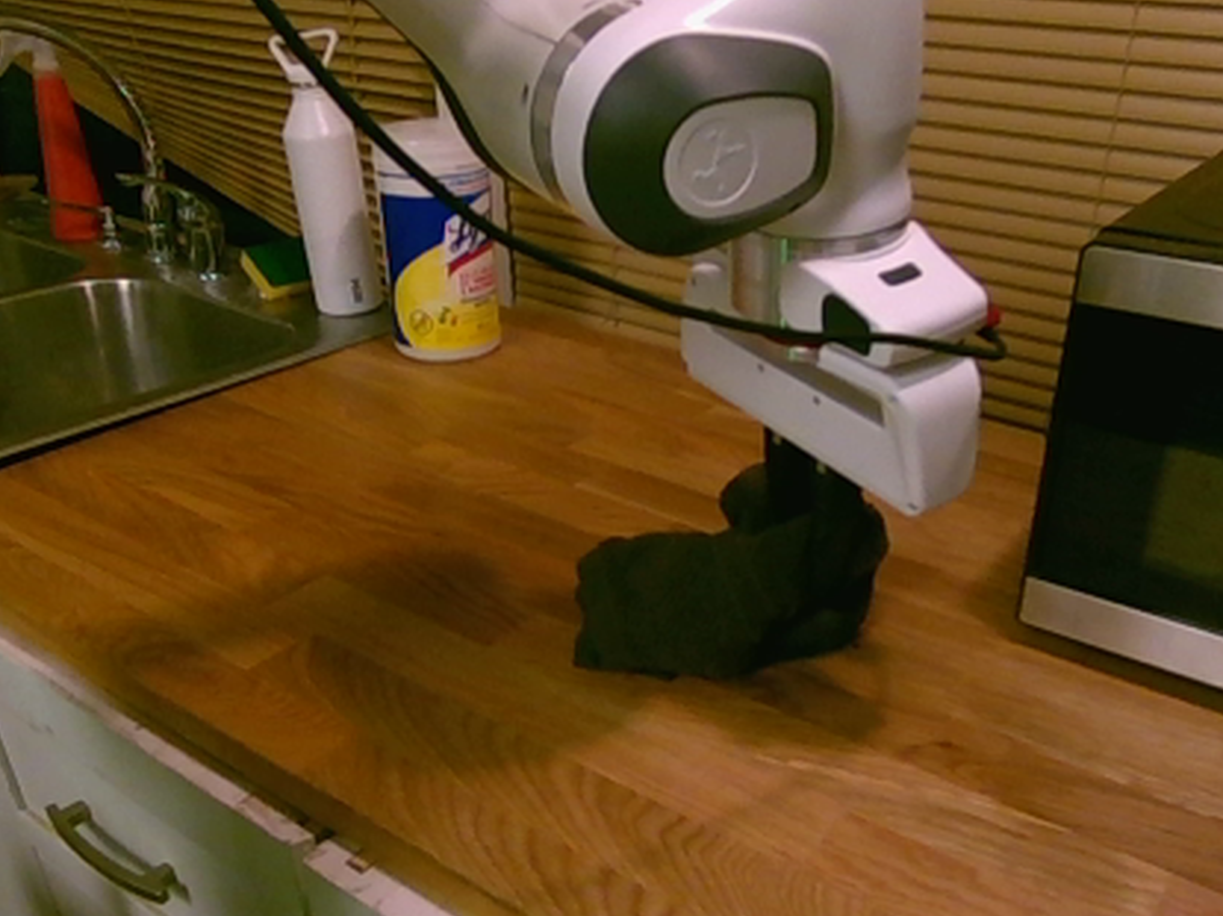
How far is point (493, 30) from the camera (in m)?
0.504
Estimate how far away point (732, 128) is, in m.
0.445
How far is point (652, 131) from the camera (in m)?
0.435
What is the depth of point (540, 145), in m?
0.474
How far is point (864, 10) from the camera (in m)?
0.464
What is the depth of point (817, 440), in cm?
59.2
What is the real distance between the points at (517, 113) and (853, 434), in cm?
21.1
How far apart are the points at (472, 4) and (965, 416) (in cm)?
28.0
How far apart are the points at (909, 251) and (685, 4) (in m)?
0.154
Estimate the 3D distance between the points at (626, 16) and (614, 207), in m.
0.072
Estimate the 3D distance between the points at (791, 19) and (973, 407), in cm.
18.4
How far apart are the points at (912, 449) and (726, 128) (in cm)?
16.4
